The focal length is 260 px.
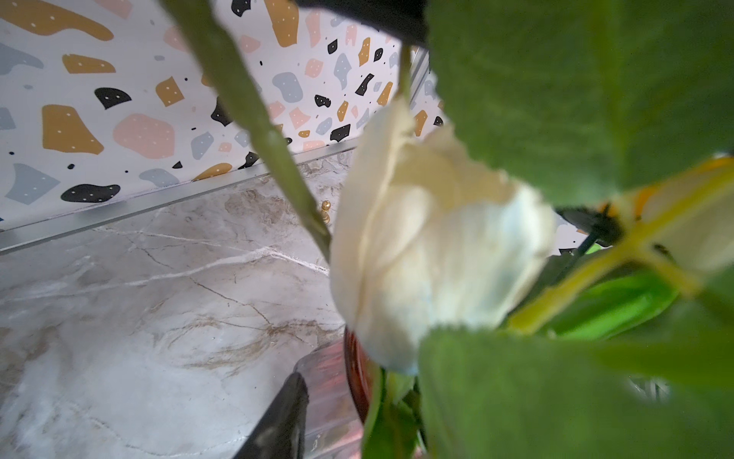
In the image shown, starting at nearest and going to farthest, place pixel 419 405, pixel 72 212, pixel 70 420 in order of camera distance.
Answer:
pixel 419 405 < pixel 70 420 < pixel 72 212

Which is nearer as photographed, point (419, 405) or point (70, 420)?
point (419, 405)

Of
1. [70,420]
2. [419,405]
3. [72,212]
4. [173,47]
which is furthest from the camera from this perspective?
[72,212]

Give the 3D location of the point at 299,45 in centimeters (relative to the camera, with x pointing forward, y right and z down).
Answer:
(34.9, -8.7, -24.7)

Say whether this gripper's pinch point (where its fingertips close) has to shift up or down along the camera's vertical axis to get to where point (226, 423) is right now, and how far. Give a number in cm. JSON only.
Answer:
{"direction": "down", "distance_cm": 10.7}

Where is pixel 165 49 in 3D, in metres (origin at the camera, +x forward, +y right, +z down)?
(0.252, -0.194, -0.175)

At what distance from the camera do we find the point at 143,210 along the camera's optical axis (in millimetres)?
315

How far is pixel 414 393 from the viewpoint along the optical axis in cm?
8.0

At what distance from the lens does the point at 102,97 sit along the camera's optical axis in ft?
0.80

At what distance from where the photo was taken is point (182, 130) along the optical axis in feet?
1.05

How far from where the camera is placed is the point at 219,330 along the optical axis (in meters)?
0.27

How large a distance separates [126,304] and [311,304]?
0.602 feet

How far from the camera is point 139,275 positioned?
270 millimetres

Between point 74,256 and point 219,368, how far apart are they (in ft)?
0.60

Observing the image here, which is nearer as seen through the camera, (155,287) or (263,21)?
(155,287)

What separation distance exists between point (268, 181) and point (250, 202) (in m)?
0.05

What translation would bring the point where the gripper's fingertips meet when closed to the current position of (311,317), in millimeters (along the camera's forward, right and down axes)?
(219, -63, 39)

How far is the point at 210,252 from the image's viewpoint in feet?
1.02

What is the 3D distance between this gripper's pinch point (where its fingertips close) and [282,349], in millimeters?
217

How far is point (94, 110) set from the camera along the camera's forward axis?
0.24 metres

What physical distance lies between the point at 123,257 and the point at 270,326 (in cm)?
17.0

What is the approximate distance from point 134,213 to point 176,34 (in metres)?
0.19

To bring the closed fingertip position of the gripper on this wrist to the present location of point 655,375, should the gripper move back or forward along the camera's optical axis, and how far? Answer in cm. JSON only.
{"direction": "back", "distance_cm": 4.3}

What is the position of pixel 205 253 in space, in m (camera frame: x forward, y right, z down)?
(0.308, -0.189, 0.016)

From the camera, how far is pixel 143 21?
0.23m

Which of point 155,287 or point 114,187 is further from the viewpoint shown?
point 114,187

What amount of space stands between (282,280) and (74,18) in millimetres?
274
